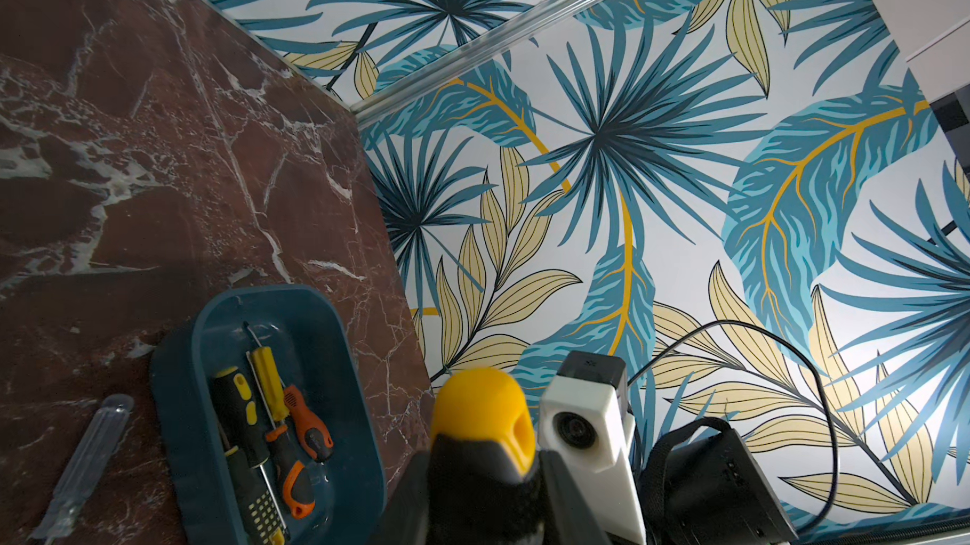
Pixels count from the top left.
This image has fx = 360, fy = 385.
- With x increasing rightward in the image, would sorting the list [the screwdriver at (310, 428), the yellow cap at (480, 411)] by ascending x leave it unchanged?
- yes
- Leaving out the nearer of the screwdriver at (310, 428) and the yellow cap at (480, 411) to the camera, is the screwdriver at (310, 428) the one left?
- yes
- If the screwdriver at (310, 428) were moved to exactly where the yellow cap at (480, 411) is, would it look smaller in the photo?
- no
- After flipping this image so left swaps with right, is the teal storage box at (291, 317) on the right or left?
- right
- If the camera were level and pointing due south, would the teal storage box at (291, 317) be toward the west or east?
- east
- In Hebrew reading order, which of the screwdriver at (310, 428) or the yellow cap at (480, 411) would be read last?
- the screwdriver
